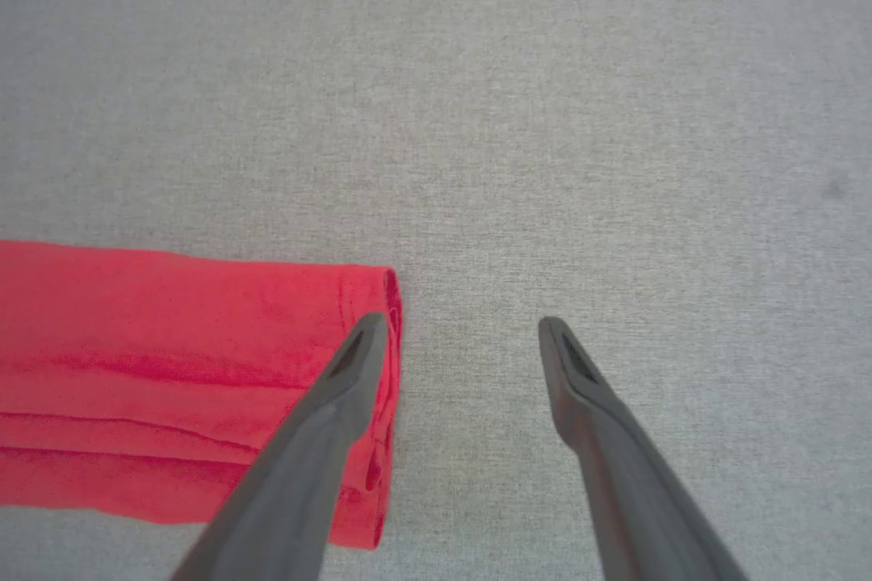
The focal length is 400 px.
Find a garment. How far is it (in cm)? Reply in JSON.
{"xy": [129, 360], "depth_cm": 15.9}
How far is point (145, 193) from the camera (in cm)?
18.9
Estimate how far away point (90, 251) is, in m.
0.173
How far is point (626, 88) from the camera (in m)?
0.195
